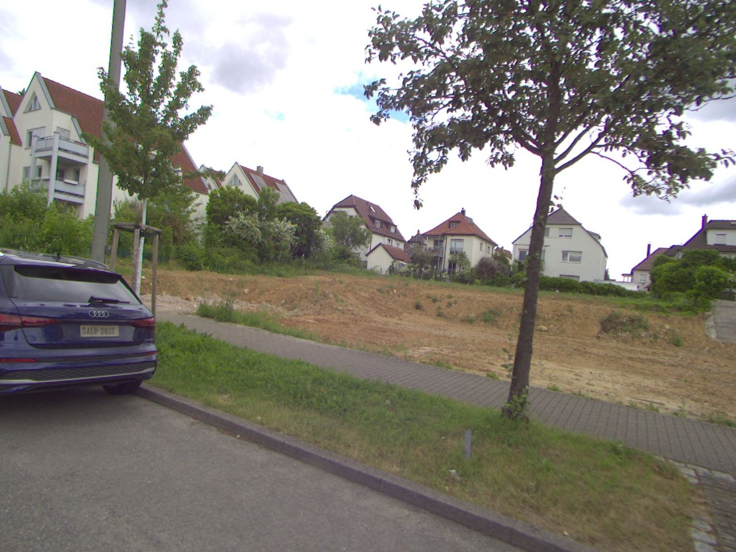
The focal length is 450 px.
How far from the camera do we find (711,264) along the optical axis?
32.5 m

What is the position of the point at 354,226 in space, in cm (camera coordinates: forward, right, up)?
(5934, -176, 623)

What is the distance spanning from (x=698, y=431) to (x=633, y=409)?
0.81 meters

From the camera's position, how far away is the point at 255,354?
6969 mm

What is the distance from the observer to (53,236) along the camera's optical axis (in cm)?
1523

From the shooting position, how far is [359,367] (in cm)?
747

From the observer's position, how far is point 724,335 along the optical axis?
84.4 feet

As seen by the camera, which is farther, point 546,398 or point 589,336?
point 589,336

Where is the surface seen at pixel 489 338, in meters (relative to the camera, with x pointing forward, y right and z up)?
(15.80, 4.20, -2.09)

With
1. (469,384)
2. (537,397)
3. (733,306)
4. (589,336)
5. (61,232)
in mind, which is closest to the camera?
(537,397)

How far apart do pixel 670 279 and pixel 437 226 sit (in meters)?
35.8

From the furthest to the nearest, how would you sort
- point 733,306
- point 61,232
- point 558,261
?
point 558,261, point 733,306, point 61,232

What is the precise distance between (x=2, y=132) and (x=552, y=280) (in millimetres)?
48000

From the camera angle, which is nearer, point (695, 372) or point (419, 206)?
point (419, 206)

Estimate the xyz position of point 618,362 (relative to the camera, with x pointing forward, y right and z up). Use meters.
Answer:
(12.78, 6.97, -2.32)

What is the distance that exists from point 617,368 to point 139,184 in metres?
11.6

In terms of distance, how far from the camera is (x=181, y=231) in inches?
1217

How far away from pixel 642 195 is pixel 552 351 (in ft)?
33.4

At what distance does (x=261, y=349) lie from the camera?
320 inches

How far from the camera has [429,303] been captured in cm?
2403

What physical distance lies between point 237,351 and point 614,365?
9.94 meters

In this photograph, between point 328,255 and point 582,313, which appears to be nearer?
point 582,313

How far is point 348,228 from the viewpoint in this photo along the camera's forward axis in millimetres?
58883
